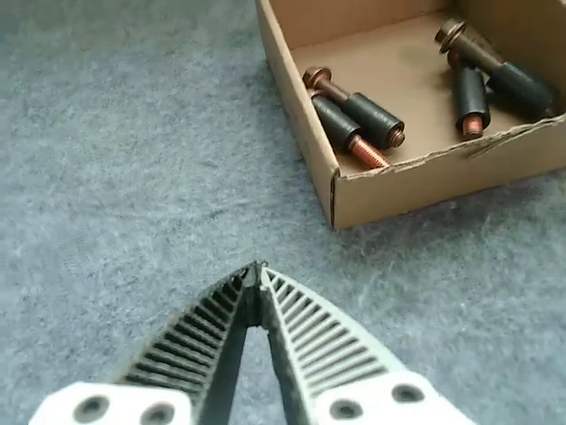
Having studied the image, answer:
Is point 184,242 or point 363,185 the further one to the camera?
point 184,242

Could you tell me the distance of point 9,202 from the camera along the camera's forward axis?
0.789ft

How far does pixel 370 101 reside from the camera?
0.747 feet

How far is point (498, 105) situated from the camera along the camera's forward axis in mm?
238

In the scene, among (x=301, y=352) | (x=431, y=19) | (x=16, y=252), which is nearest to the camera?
(x=301, y=352)

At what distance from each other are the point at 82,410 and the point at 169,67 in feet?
0.876

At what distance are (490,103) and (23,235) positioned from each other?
0.924 ft

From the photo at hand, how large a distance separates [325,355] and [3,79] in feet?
1.123

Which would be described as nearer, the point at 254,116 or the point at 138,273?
the point at 138,273

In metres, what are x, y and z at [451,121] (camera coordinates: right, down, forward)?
(0.099, -0.053, 0.235)

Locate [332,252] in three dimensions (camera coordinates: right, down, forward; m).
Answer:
(0.024, 0.020, 0.200)

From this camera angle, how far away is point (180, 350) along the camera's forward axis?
9.0 cm

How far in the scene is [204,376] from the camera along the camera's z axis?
8.5cm

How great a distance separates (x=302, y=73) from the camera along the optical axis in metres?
0.270

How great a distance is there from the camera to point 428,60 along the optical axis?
26.4cm

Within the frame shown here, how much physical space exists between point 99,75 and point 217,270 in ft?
0.627

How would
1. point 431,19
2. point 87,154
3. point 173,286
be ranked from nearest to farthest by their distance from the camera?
point 173,286
point 87,154
point 431,19

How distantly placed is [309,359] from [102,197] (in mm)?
190

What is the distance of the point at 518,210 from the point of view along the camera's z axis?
0.202m

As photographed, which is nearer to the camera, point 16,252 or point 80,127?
point 16,252

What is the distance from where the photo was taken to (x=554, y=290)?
0.179 m

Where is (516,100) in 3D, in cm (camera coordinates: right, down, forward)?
(13.3, -6.4, 22.9)

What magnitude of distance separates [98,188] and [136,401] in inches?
7.57
